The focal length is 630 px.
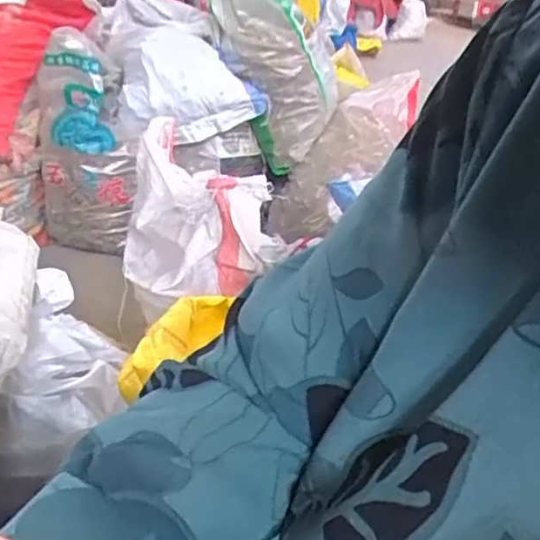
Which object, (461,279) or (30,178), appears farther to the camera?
(30,178)

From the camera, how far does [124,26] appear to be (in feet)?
5.87

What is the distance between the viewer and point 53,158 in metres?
1.62

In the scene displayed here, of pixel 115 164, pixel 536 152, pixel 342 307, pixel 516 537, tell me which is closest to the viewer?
pixel 516 537

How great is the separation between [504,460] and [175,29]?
68.54 inches

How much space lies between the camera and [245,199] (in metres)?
0.93

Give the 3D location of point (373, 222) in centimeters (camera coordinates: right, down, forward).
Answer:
(4.5, -2.1, 27.7)

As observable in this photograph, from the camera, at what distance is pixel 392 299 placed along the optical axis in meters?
0.26

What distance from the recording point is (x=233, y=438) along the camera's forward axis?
0.31 metres

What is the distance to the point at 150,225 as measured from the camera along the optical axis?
1019 mm

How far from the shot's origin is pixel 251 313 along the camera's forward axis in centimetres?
33.7

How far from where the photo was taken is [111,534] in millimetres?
280

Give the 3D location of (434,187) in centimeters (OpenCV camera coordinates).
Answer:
(6.7, -3.3, 25.6)

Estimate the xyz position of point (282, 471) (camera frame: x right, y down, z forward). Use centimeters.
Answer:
(0.7, 10.3, 32.4)

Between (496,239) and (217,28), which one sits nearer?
(496,239)

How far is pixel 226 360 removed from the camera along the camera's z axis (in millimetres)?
327

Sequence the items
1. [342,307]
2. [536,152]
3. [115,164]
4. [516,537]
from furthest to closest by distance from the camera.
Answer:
[115,164] → [342,307] → [536,152] → [516,537]

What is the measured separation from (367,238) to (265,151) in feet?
5.02

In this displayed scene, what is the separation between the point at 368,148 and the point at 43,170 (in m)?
0.86

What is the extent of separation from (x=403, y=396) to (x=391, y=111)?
1645mm

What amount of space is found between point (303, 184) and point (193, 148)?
0.32 metres

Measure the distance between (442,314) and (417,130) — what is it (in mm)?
81

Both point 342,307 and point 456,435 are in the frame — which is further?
point 342,307
